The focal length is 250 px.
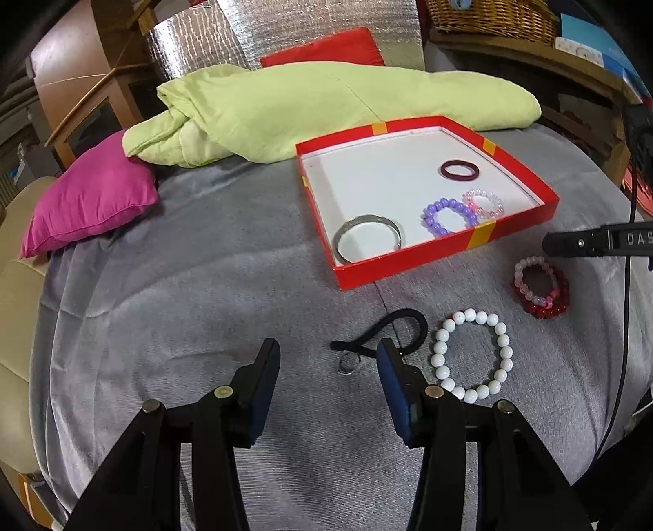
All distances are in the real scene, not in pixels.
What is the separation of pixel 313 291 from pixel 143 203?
0.38 m

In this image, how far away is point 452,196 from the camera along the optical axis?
0.784ft

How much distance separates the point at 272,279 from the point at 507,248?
228mm

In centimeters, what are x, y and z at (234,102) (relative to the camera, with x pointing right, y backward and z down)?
(-14.6, -30.8, -28.4)

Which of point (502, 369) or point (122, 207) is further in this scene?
point (122, 207)

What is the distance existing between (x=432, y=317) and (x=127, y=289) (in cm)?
39.1

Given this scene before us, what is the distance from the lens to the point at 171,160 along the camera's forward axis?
0.36 meters

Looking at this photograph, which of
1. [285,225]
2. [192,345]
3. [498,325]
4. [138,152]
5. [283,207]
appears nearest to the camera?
[498,325]

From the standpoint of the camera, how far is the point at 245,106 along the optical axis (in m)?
0.31

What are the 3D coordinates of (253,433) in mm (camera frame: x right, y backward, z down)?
(-24, -68, 50)

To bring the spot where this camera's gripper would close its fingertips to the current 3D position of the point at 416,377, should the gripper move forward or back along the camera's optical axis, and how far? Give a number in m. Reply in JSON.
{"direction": "back", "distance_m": 0.045}

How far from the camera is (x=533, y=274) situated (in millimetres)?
166

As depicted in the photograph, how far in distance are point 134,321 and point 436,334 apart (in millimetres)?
327

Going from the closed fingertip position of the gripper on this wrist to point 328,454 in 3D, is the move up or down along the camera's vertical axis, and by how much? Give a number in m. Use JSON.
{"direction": "down", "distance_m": 0.077}

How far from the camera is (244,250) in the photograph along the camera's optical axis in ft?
0.87

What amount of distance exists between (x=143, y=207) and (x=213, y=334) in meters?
0.34

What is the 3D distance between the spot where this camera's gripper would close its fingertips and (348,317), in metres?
0.06

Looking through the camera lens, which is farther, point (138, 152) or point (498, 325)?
point (138, 152)

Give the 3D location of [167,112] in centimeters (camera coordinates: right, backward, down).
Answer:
(-30.6, -32.9, -32.3)

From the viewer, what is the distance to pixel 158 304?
247mm

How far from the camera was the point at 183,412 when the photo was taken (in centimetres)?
6.9

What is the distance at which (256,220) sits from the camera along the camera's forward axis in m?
0.30

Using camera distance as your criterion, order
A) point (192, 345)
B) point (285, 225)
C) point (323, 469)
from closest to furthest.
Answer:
point (323, 469), point (192, 345), point (285, 225)

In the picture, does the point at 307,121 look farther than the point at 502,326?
Yes

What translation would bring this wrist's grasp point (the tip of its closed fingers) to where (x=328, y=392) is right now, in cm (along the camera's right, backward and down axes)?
(0.2, -2.8, 4.1)

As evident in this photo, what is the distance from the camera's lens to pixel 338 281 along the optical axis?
199 mm

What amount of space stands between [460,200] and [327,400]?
0.768 feet
